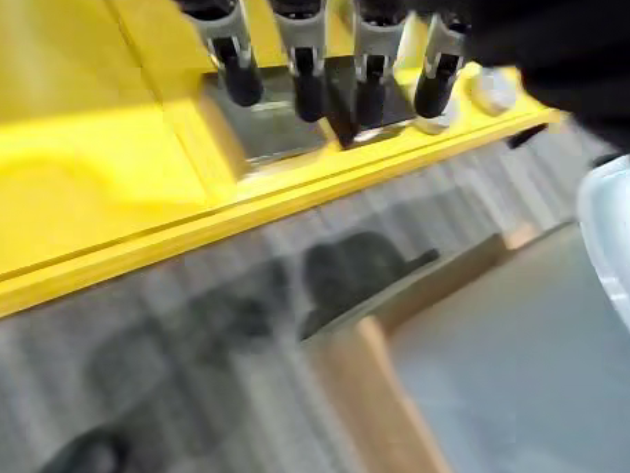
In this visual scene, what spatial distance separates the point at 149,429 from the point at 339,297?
30.3 centimetres

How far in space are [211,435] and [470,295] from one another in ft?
1.250

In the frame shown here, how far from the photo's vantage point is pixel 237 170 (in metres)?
0.424

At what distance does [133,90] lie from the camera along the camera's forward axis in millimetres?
414

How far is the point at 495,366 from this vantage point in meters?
0.332

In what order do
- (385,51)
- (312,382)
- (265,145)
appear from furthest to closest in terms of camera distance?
(312,382)
(265,145)
(385,51)

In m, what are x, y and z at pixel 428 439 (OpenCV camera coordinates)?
(0.118, 0.209, 0.444)

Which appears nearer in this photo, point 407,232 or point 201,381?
point 201,381

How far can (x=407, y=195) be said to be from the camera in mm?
812

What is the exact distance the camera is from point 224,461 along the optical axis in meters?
0.542

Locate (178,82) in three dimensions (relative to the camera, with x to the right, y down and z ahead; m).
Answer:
(-0.133, -0.152, 0.435)

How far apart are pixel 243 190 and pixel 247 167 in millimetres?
23

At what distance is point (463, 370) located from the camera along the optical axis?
0.365 meters

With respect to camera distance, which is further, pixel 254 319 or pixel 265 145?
pixel 254 319

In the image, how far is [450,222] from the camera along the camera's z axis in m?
0.833

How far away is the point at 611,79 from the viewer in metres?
0.065

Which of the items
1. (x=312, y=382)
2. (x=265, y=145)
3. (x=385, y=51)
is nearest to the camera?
(x=385, y=51)

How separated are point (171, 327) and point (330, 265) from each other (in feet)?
0.821

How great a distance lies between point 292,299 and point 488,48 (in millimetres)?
585

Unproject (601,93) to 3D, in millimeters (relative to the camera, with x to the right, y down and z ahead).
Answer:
(47, -24, 67)

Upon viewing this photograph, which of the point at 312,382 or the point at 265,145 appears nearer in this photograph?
the point at 265,145

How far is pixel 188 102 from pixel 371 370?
1.131 ft

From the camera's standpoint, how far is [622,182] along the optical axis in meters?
0.212
